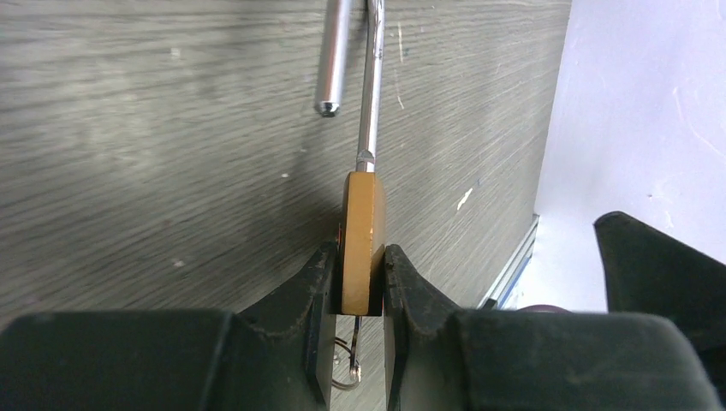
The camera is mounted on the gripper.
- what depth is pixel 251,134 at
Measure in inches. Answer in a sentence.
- From the lens, pixel 251,134 is about 4.5 in away.
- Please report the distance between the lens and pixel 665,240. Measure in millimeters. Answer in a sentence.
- Pixel 665,240 appears at a camera distance of 167 mm.
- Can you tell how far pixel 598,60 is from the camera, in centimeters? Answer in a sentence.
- Relative to the camera, pixel 598,60 sits at a depth of 46.0 cm.
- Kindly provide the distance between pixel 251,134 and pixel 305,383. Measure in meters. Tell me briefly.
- Straight-line distance, pixel 251,134 to pixel 305,383: 0.072 m.
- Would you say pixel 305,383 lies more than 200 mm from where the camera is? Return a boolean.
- false
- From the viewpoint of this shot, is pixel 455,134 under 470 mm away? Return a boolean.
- true
